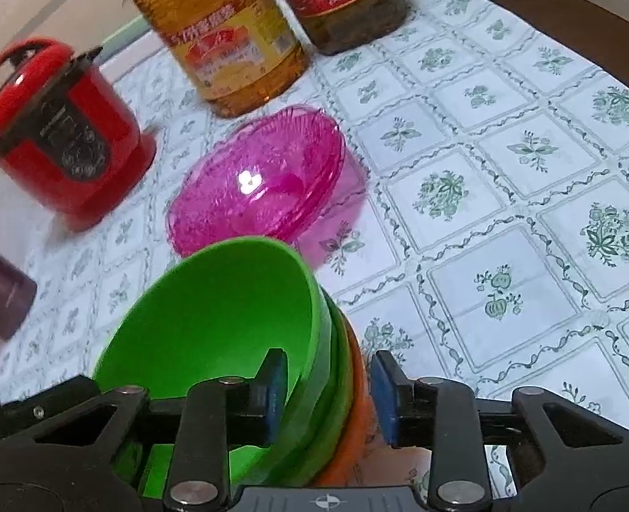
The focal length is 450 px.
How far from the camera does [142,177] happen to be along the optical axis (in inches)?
25.41

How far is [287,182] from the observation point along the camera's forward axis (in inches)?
16.94

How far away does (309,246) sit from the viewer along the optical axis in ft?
1.238

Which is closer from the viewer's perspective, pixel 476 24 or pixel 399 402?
pixel 399 402

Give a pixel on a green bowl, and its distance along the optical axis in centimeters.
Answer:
[213,318], 22.0 centimeters

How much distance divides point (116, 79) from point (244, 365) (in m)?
1.216

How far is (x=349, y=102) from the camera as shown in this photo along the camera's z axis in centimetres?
49.1

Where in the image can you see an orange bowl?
[359, 416]

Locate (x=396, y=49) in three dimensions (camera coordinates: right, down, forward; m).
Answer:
(0.101, -0.256, 0.519)

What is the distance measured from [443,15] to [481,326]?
0.451 meters

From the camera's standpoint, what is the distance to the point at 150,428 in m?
0.087

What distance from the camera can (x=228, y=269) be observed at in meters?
0.211

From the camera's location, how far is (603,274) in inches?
9.42

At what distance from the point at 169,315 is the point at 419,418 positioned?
15.8 cm

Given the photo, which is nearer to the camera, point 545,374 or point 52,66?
point 545,374

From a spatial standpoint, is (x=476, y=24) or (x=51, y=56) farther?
(x=51, y=56)

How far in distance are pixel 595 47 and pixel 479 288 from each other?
1.291 metres

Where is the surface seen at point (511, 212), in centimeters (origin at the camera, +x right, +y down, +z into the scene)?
(14.0, -3.1, 30.1)

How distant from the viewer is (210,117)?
2.192 feet
